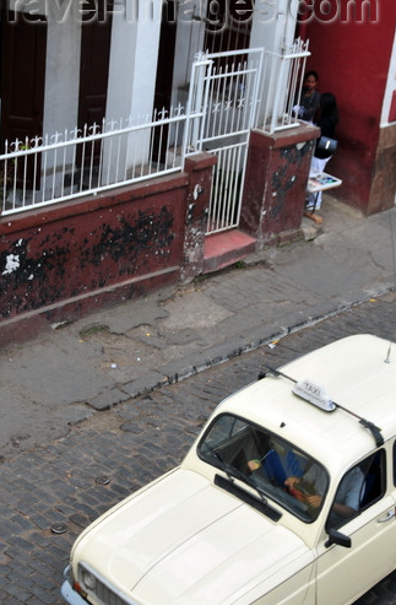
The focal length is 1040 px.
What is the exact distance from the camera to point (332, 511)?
6.83 m

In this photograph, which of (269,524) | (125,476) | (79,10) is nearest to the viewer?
(269,524)

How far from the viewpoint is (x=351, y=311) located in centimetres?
1195

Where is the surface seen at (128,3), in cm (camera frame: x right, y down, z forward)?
(-74, -315, 1099)

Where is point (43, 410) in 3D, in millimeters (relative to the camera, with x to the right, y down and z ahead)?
(-1384, 966, 9326)

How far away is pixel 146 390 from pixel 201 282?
244 centimetres

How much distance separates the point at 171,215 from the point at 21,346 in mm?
2278

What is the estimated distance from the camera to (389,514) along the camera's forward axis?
285 inches

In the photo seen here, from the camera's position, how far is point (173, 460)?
8890 millimetres

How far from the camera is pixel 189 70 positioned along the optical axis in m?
14.1

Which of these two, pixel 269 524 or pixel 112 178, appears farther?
pixel 112 178

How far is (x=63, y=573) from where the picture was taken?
7.48m

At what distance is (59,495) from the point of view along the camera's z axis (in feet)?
27.2

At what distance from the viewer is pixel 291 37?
1279 cm

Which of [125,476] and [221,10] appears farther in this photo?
[221,10]

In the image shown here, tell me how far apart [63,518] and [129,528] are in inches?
52.9

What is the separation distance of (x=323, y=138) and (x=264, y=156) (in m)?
1.77

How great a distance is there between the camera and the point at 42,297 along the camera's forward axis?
10.3 meters

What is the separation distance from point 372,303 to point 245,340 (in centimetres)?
203

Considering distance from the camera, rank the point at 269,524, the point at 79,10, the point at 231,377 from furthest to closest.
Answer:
1. the point at 79,10
2. the point at 231,377
3. the point at 269,524

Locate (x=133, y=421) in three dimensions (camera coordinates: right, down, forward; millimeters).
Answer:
(-587, 1074, 9411)

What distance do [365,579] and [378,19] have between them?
8463mm

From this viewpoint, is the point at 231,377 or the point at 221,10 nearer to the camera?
the point at 231,377
